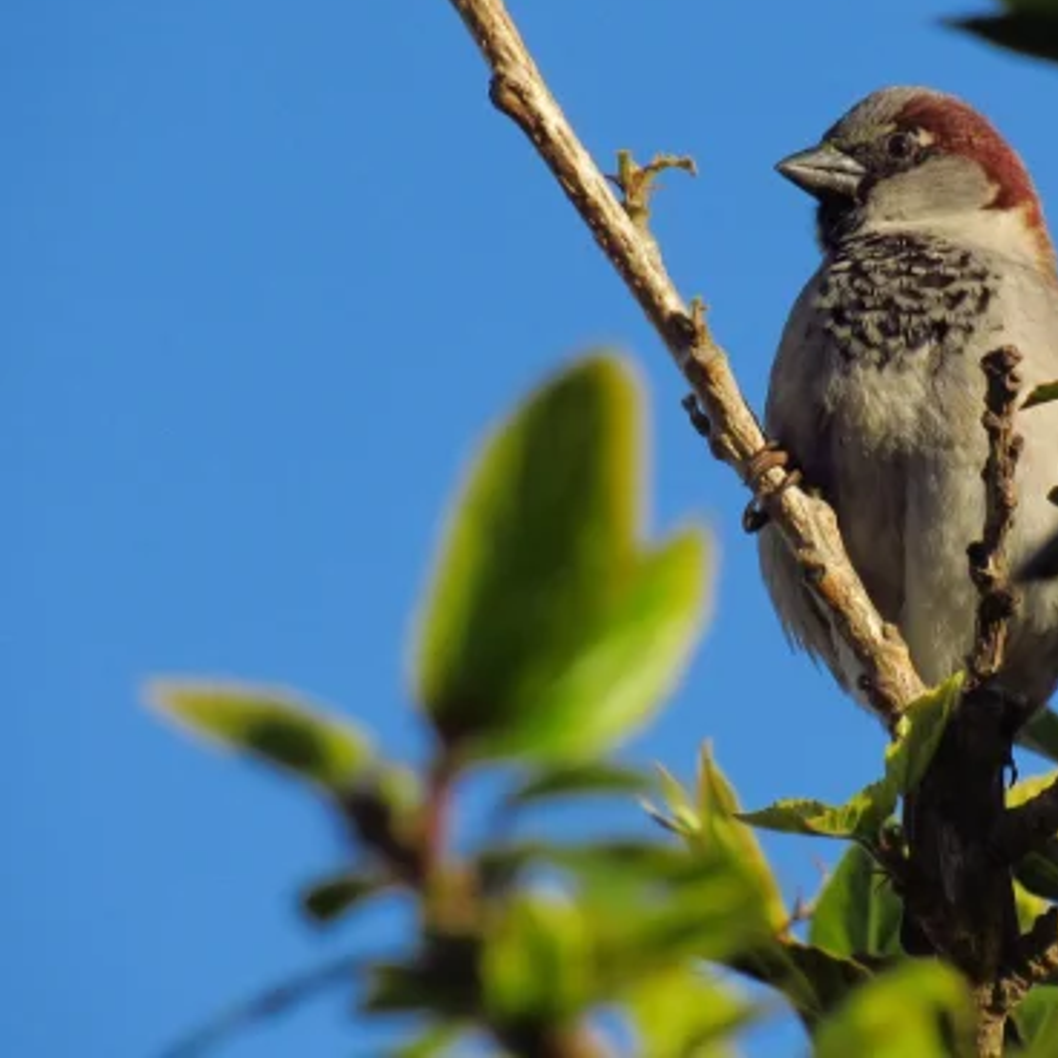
The photo places the house sparrow at a depth of 586 mm.
Between the surface at <886, 516> and the surface at <510, 886>, the one that comes first in depth is the surface at <510, 886>.
As for the surface at <993, 288> and the surface at <702, 872>, the farther away is the surface at <993, 288>.
